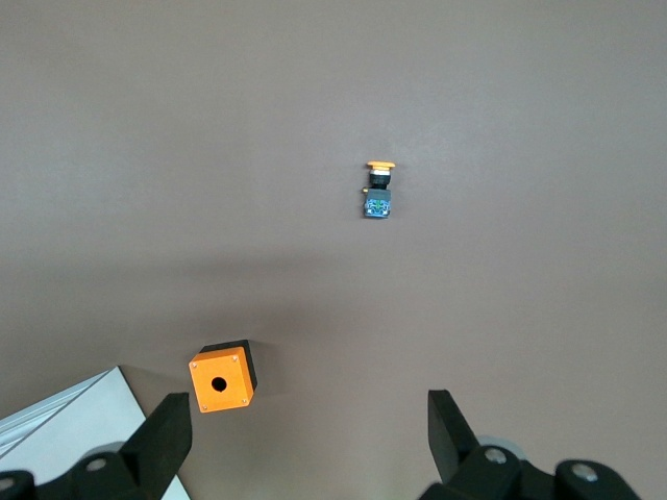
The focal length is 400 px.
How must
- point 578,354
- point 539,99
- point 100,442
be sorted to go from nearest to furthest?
1. point 100,442
2. point 539,99
3. point 578,354

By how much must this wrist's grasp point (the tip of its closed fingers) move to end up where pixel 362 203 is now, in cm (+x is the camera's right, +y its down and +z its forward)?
(4.9, -12.9, 42.1)

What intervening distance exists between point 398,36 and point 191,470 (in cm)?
73.2

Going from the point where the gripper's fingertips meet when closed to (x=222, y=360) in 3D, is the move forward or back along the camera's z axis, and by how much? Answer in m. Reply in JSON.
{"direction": "forward", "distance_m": 0.392}

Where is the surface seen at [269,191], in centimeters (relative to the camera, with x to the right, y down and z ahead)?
(-9.6, -8.8, 58.4)

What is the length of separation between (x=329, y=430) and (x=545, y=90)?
0.598m

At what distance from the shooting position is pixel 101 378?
0.582 meters

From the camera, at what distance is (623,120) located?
562 mm

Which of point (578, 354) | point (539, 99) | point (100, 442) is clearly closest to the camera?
point (100, 442)

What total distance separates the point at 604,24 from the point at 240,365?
2.241 feet

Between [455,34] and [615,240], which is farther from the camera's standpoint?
[615,240]

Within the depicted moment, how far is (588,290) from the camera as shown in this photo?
0.599m

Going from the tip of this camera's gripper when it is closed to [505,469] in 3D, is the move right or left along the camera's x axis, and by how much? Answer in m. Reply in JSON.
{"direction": "right", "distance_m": 0.053}

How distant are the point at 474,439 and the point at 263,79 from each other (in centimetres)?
55.4

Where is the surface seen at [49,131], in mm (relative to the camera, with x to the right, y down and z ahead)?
(-413, -173, 575)

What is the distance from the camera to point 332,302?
23.90 inches

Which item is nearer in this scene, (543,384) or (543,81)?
(543,81)

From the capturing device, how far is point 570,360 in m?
0.615

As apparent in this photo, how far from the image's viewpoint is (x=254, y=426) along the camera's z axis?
0.637m

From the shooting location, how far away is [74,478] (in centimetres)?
10.0

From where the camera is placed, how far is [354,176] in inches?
22.81

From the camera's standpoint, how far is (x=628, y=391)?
62.1 centimetres

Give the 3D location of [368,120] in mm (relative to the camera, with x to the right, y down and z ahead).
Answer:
(46, -185, 568)

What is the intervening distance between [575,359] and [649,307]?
0.133 metres

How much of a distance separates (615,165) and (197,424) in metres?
0.740

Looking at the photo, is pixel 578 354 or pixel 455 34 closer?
pixel 455 34

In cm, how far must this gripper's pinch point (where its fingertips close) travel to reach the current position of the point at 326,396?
49.4
